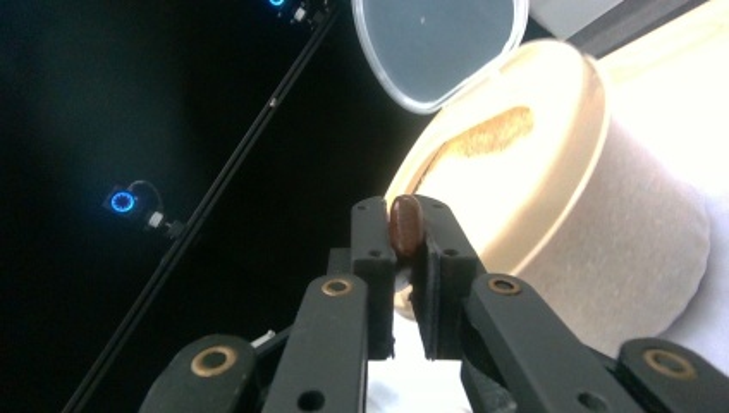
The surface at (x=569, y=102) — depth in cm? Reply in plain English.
The depth is 17.8 cm.
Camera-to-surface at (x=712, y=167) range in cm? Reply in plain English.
Maybe 25.4 cm.
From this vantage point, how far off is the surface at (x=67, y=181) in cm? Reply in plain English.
It's roughly 102.4 cm from the lens.
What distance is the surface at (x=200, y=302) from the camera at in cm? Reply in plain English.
It's about 113.1 cm away.
